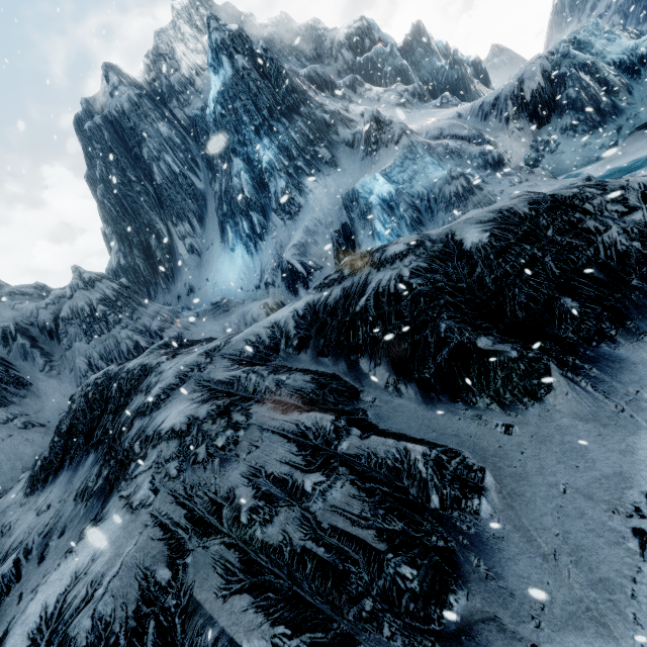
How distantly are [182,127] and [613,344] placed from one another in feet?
121

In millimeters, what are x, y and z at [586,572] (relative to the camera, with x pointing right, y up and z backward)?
(2008, -1900, -2467)

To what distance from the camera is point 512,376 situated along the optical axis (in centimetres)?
399

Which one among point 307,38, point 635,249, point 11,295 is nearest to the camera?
point 635,249

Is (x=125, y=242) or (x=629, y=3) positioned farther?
(x=629, y=3)

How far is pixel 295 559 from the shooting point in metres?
3.01

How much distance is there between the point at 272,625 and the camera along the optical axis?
255cm

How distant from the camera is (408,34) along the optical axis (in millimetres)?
30453

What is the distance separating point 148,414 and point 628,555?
661 centimetres

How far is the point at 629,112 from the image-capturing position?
1435cm

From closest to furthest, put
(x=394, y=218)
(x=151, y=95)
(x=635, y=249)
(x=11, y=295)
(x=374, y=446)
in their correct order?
(x=374, y=446), (x=635, y=249), (x=394, y=218), (x=11, y=295), (x=151, y=95)

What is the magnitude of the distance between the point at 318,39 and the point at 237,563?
45.5m

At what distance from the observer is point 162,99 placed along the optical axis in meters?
31.9

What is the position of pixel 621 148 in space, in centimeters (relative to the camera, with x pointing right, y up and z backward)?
(1219, 718, -1325)

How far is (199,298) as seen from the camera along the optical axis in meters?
25.1

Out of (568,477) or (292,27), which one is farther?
(292,27)

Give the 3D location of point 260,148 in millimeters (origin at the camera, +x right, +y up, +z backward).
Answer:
(-4251, 11801, -21766)

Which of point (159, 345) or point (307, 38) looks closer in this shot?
point (159, 345)

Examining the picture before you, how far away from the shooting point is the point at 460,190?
11.9 m

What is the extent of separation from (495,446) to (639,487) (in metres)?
1.11

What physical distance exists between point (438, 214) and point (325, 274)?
615 centimetres

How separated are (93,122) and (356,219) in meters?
30.9

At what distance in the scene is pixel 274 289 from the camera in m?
19.8
